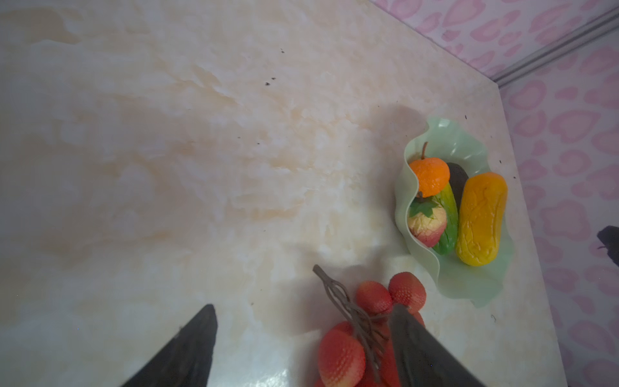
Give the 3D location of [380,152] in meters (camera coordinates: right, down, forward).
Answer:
(0.113, -0.054, 0.314)

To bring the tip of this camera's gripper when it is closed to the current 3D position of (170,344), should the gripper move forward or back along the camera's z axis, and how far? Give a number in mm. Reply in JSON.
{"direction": "back", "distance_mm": 23}

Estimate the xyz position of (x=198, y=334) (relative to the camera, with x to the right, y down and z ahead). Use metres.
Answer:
(-0.038, 0.048, 0.078)

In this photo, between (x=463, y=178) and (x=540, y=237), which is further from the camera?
(x=540, y=237)

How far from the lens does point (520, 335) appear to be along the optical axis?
1.317 ft

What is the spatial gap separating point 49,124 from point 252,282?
0.612ft

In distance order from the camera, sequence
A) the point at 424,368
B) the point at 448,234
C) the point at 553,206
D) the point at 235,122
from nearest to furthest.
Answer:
1. the point at 424,368
2. the point at 235,122
3. the point at 448,234
4. the point at 553,206

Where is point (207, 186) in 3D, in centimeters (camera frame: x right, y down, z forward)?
(-8.6, -0.5, 19.5)

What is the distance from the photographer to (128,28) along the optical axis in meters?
0.189

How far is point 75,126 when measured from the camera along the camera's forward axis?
160 mm

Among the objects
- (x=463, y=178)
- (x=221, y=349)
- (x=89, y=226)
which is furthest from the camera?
(x=463, y=178)

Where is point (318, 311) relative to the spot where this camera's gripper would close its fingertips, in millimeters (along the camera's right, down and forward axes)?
(17, 62, 128)

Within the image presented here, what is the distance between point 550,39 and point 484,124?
0.824 feet

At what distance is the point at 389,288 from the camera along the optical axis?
23.4 cm

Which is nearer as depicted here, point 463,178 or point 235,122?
point 235,122

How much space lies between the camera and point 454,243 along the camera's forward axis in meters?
0.290

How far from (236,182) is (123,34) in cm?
15.1

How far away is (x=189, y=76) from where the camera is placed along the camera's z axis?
0.675 feet

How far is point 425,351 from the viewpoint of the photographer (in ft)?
0.222

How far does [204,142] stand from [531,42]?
2.535 feet

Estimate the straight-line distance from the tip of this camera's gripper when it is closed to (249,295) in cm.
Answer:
11.6

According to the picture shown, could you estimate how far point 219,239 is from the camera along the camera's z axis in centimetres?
19.1

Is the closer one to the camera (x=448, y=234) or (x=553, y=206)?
(x=448, y=234)

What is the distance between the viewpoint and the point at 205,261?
0.600 feet

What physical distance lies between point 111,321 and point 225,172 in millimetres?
130

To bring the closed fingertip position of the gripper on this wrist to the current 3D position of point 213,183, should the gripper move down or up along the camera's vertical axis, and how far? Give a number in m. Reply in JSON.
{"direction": "up", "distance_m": 0.059}

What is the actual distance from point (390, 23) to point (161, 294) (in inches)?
19.83
